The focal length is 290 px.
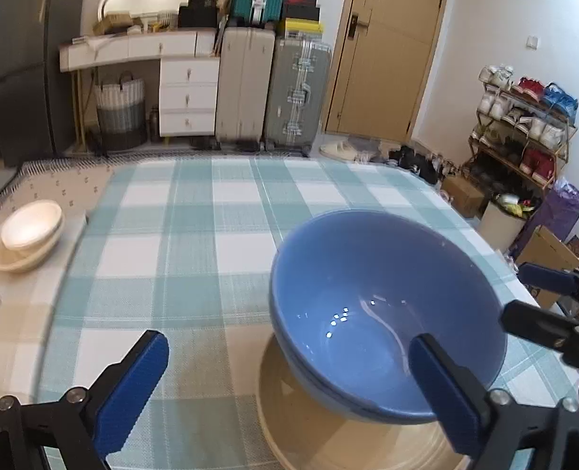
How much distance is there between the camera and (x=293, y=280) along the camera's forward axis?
0.783ft

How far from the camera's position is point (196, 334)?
0.30m

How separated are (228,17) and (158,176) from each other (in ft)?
5.59

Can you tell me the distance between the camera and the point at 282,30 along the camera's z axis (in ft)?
5.78

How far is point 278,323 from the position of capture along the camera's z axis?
176 millimetres

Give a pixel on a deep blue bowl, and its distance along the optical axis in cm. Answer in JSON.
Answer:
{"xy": [386, 317], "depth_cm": 28.2}

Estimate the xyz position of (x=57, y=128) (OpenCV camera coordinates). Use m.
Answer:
(-1.768, -0.847, 1.610)

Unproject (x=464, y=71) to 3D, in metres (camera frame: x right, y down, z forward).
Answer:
(1.768, -1.692, 2.254)

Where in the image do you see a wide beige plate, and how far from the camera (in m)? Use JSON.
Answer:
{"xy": [362, 455], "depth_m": 0.209}

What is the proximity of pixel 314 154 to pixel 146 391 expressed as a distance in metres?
2.33

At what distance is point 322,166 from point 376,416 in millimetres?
662

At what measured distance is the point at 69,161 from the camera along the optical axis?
176.5 centimetres

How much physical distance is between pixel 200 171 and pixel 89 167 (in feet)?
5.68

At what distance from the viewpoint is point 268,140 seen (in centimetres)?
217.9

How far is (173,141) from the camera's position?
210.9 cm

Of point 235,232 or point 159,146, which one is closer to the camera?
point 235,232

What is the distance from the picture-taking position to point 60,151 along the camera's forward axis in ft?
5.71

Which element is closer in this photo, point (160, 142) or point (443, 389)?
point (443, 389)

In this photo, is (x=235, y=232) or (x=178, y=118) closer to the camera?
(x=235, y=232)
